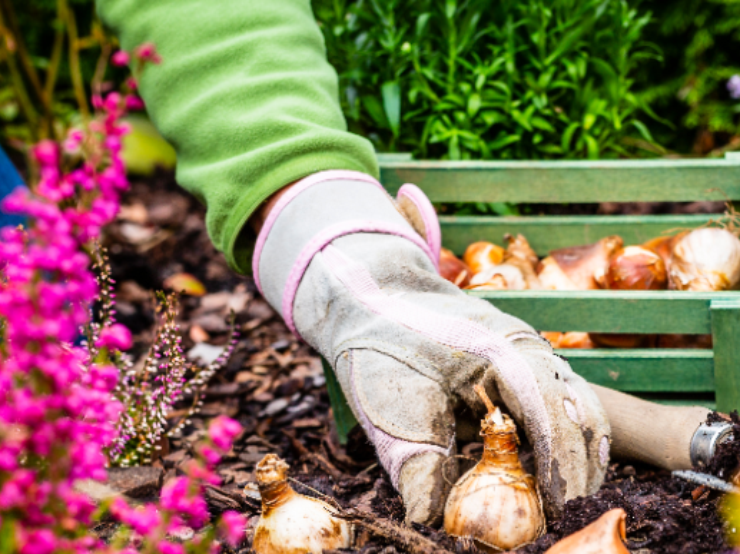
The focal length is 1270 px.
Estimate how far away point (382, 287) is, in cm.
59.7
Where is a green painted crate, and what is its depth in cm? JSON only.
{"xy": [624, 309], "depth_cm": 62.6}
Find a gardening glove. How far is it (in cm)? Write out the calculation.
Location: (418, 338)
Opposite edges: (275, 198), (587, 493)
Size in the image = √((587 − 275)² + (493 − 198)²) = 429 px
True size ≈ 19.4 cm
Depth = focal length × true size / size in the image = 1270 × 19.4 / 429 = 57.4 cm
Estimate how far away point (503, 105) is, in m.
0.829
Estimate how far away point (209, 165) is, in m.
0.661
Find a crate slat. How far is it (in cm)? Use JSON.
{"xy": [576, 181], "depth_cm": 75.1}
